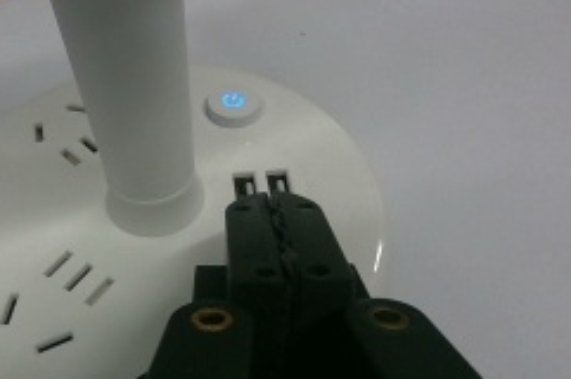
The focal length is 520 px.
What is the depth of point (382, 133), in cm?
18.5
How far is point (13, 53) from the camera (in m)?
0.220
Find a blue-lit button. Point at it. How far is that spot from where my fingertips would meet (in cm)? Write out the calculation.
Where the fingertips would meet: pixel (264, 254), depth: about 11.4 cm
Blue-lit button: pixel (233, 107), depth: about 14.7 cm
Ahead = object depth - fingertip depth = 14.7 - 11.4 = 3.3 cm
Right of the fingertips: about -0.6 cm
Down from the fingertips: about -4.0 cm
Total distance = sqrt(ahead^2 + right^2 + down^2) = sqrt(3.3^2 + (-0.6)^2 + (-4.0)^2) = 5.2 cm
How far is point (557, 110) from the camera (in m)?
0.192
